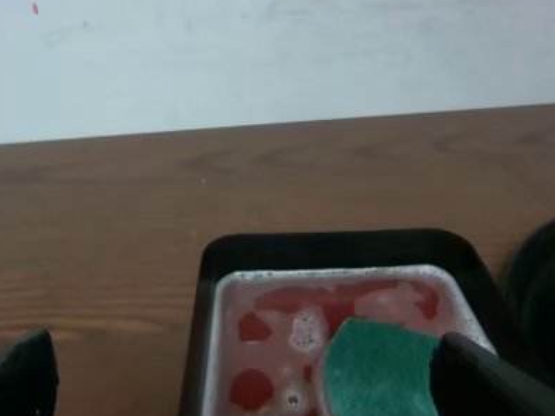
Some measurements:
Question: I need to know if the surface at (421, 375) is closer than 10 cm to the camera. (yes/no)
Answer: no

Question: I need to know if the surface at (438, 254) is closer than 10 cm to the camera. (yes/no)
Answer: no

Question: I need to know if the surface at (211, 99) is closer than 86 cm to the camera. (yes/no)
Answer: yes

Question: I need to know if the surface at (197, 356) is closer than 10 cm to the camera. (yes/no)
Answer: no

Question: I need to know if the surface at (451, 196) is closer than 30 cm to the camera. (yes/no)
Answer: no

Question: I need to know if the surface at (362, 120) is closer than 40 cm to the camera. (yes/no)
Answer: no

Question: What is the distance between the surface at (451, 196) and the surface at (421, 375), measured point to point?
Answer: 24.4 cm

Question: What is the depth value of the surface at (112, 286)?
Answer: 34.9 cm

